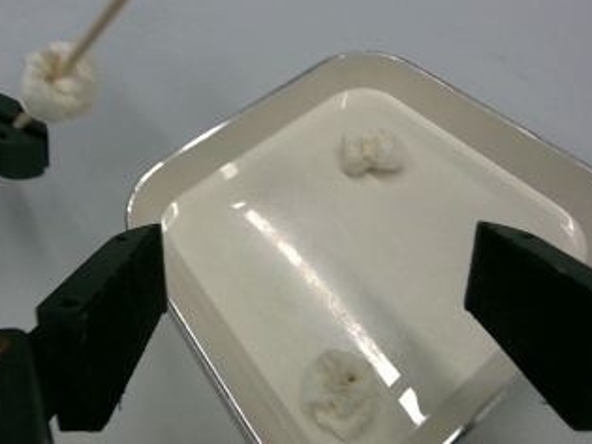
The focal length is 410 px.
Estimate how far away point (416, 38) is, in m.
0.23
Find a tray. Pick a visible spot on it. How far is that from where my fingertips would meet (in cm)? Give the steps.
Where the fingertips would meet: pixel (311, 241), depth ≈ 11.2 cm
Tray: pixel (316, 254), depth ≈ 16.5 cm
Ahead = object depth - fingertip depth = 16.5 - 11.2 = 5.3 cm
Right of the fingertips ≈ 0.6 cm
Down from the fingertips ≈ 0.8 cm
Distance = √(ahead² + right² + down²) = √(5.3² + 0.6² + 0.8²) = 5.4 cm
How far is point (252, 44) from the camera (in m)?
0.26
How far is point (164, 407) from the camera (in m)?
0.14
